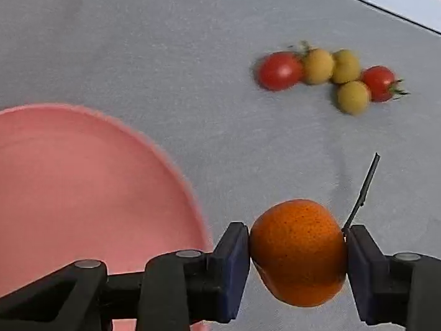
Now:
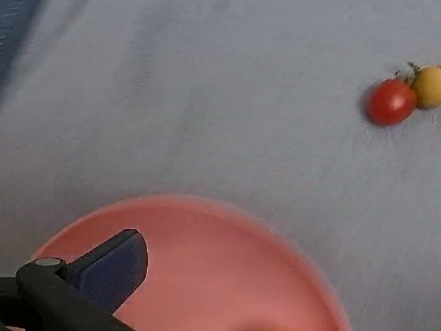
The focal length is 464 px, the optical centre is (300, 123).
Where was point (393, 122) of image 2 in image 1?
[278, 87]
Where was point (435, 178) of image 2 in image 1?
[305, 141]
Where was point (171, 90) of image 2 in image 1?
[94, 23]
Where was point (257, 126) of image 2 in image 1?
[161, 68]
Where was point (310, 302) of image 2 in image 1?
[181, 217]
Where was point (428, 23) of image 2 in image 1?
[327, 15]
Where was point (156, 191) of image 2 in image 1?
[65, 105]
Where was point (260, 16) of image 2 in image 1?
out of view
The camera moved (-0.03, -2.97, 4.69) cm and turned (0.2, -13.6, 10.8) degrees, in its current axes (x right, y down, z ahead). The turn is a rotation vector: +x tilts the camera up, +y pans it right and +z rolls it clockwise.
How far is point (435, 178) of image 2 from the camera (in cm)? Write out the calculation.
In image 1: (305, 141)
Lens distortion: too large to triangulate
Depth ~ 29.6 cm
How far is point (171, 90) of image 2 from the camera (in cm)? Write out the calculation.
In image 1: (94, 23)
Lens distortion: too large to triangulate
Depth ~ 31.4 cm
